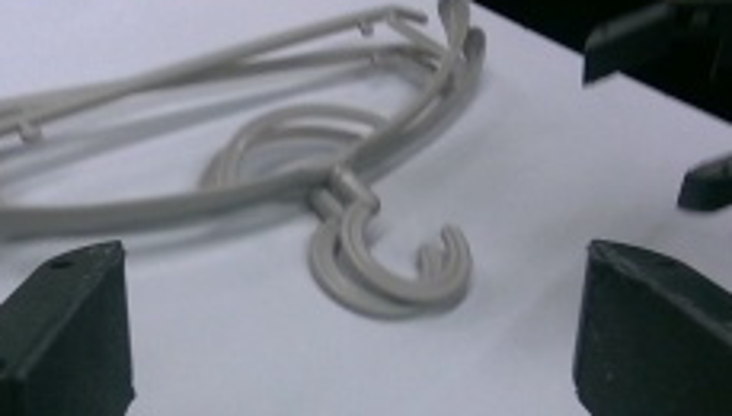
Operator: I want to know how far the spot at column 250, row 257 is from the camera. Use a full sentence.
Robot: The distance from the camera to the spot at column 250, row 257 is 12.5 in.
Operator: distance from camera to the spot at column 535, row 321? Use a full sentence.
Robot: From where the picture was taken, the spot at column 535, row 321 is about 13.2 in away.
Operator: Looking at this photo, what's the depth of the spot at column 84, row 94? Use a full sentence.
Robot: The camera's distance to the spot at column 84, row 94 comes out to 13.5 in.
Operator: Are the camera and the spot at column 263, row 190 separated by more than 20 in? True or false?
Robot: False
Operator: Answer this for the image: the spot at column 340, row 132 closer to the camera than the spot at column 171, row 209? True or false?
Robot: False
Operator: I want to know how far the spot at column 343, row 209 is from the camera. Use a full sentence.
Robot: The spot at column 343, row 209 lies at roughly 13.6 in from the camera.
